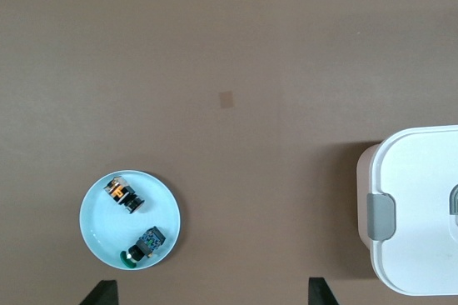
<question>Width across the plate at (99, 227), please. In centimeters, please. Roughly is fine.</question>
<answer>roughly 19 centimeters</answer>
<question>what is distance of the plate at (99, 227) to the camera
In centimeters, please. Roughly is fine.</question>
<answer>roughly 61 centimeters</answer>
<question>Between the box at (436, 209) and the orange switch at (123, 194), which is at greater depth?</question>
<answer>the orange switch</answer>
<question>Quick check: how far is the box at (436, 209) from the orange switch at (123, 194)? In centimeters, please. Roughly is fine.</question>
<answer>roughly 49 centimeters</answer>
